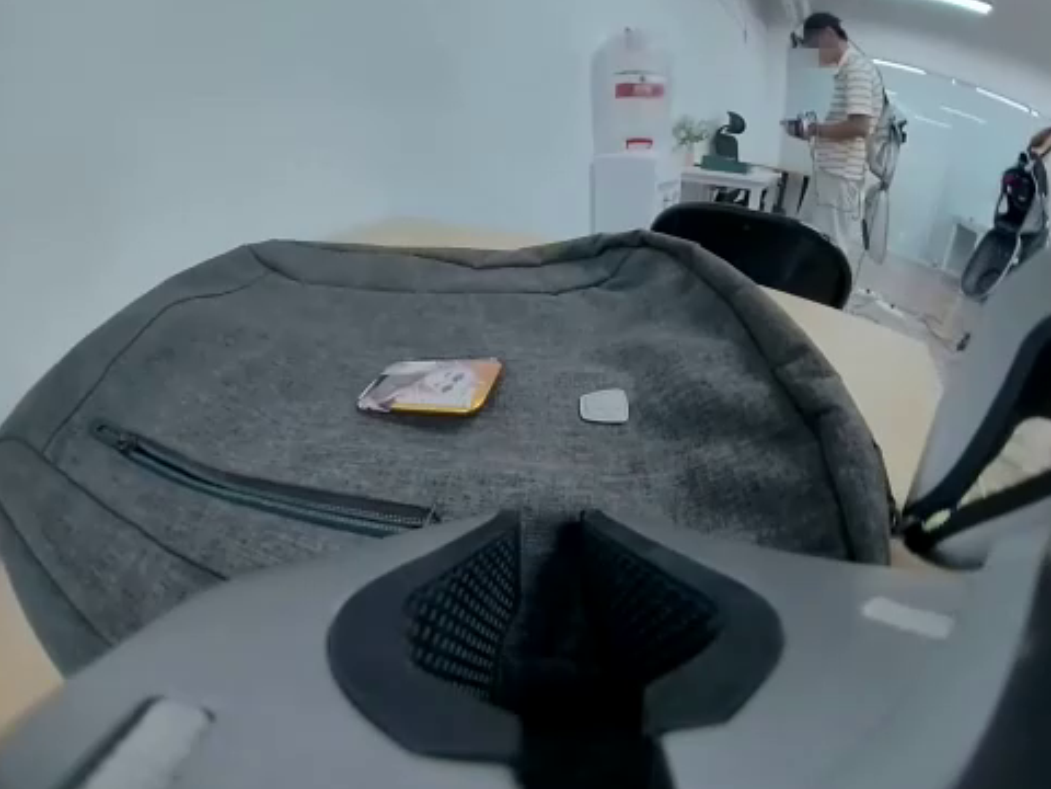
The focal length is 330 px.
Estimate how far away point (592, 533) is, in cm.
7.4
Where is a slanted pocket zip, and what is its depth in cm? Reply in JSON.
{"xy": [259, 487], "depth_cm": 8.5}
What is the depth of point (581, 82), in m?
0.980
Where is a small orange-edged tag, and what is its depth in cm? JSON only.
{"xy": [434, 389], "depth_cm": 14.3}
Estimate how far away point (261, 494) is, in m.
0.083
